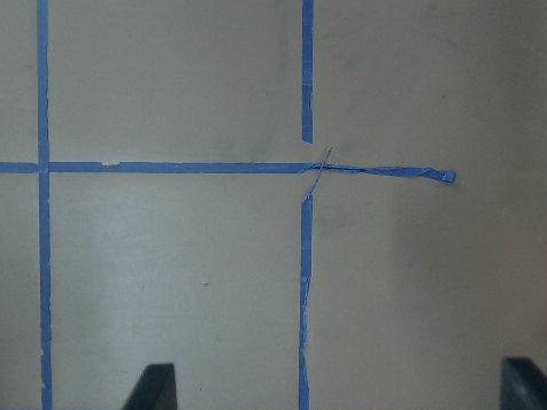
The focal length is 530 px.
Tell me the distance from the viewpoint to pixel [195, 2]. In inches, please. 18.8 in
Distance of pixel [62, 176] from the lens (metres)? 0.503 m
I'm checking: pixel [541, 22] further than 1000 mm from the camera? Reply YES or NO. NO
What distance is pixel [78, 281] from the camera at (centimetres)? 51.3 cm
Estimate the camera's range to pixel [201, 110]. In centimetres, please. 48.9 cm
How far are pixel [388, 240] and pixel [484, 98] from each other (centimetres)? 15.6 cm
